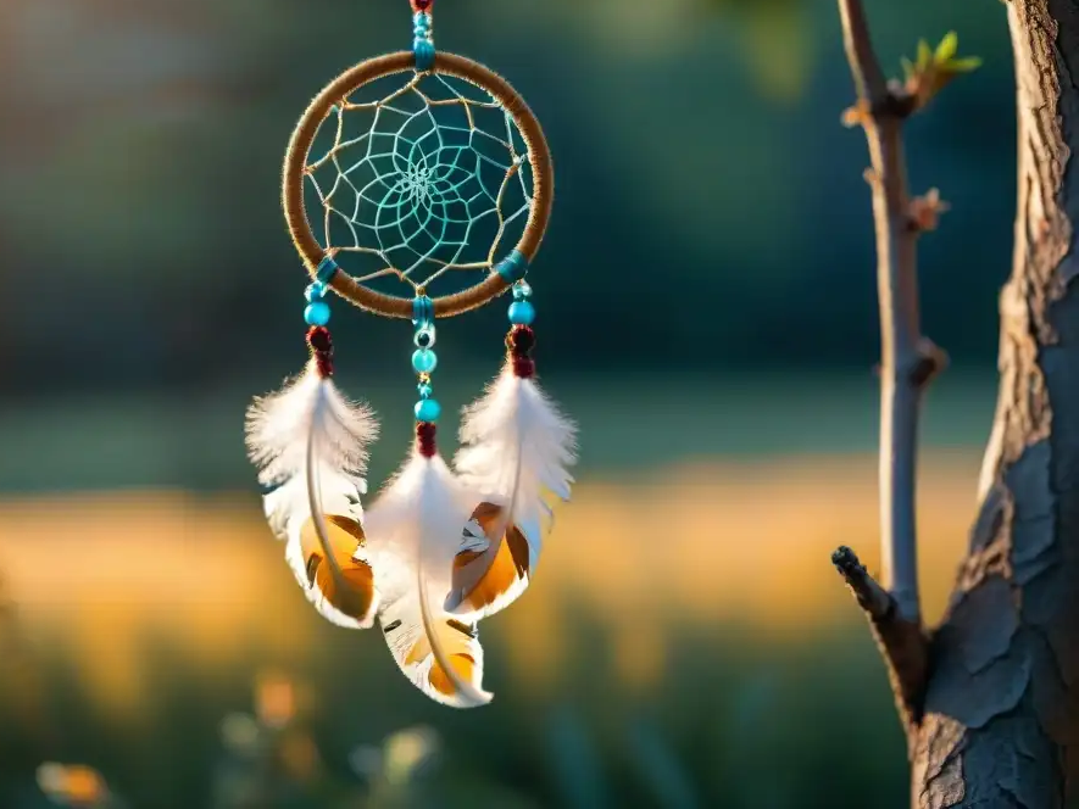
distance camera to the dreamcatcher hoop = 63 centimeters
size winner the beaded string at (424, 375) or the white feather at (311, 474) = the white feather
the tree branch at (889, 636) max extent = 7 centimeters
the dreamcatcher hoop span across = 10 centimeters
distance camera to the beaded string at (424, 375) = 63 centimeters
